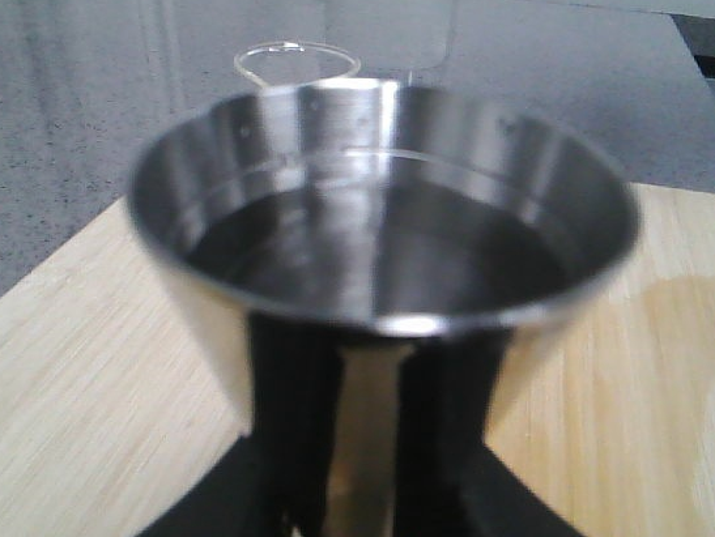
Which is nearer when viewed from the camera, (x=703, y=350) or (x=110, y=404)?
(x=110, y=404)

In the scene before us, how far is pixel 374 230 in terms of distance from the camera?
0.098m

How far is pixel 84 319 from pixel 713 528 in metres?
0.191

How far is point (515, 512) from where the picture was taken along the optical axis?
3.07 inches

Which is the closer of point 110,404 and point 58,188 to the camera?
point 110,404

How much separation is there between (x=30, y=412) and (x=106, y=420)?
0.070 feet

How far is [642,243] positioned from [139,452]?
0.683ft

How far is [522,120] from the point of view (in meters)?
0.082

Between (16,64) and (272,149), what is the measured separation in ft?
1.470

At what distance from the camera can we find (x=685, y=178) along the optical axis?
14.24 inches

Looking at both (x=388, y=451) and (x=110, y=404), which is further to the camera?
(x=110, y=404)

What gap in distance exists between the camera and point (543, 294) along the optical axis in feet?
0.266

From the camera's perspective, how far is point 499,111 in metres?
0.084

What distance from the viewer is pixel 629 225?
0.065 m

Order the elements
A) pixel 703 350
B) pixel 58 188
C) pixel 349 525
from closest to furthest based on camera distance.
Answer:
pixel 349 525
pixel 703 350
pixel 58 188

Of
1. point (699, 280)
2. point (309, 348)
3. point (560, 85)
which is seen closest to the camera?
point (309, 348)

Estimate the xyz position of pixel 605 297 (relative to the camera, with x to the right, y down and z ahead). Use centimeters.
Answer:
(9.1, 1.0, 23.8)

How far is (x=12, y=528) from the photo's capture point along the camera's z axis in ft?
0.508

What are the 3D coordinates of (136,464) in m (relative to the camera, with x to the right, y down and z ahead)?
(-0.058, 0.051, 0.171)

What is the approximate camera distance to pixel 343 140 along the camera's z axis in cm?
9.2

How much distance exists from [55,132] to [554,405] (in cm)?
31.2

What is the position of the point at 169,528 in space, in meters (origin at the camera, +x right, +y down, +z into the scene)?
(-0.020, 0.028, 0.072)

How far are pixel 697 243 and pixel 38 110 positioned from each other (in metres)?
0.365
